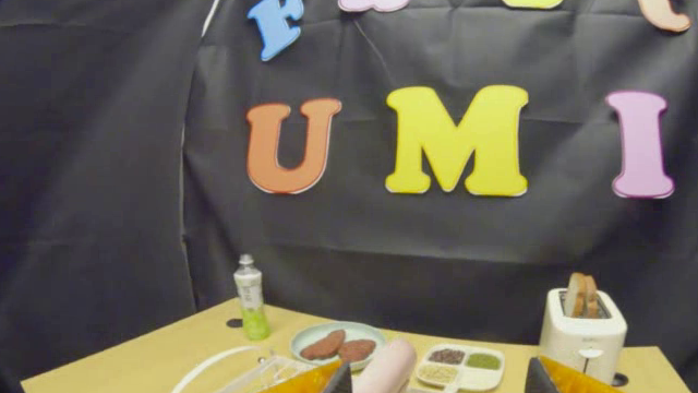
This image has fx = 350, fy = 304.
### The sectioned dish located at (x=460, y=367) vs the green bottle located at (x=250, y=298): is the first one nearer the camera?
Yes

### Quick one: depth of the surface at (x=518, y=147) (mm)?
733 millimeters

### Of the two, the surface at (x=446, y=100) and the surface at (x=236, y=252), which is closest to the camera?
The surface at (x=446, y=100)

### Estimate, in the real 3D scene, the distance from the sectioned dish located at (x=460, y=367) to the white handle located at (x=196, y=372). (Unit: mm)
505 millimeters

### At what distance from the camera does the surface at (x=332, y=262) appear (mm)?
922 millimeters

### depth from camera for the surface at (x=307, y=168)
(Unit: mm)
948 millimeters

